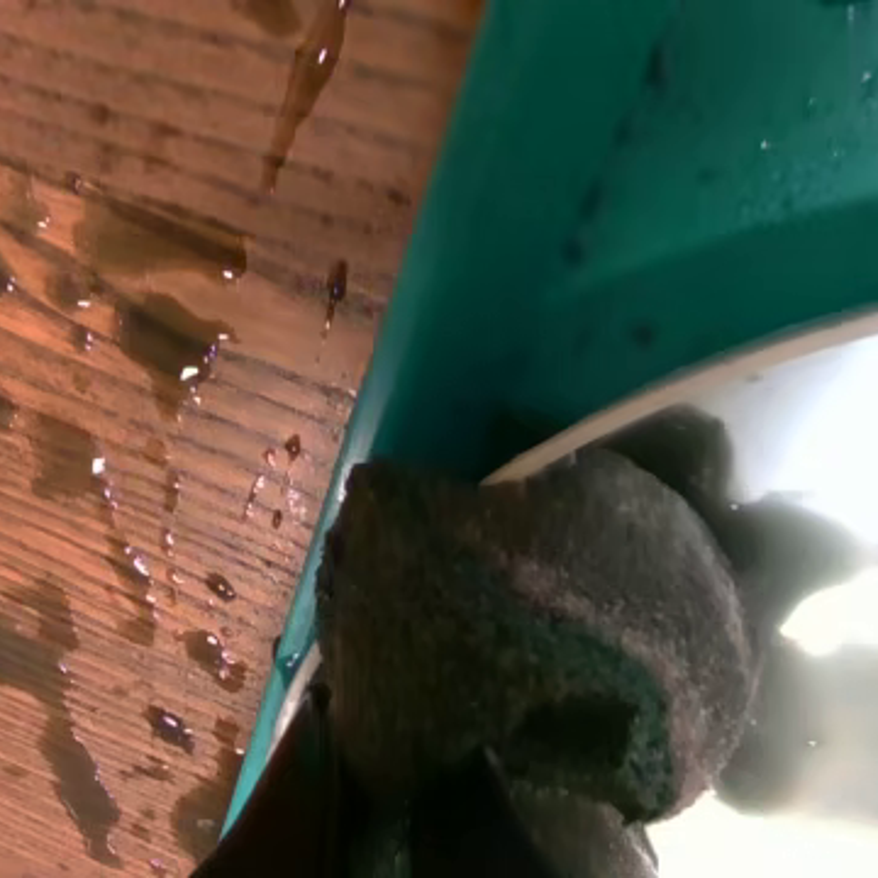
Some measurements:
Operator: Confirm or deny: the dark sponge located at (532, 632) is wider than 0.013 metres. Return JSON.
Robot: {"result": true}
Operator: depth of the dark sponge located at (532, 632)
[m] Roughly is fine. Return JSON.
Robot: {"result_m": 0.07}
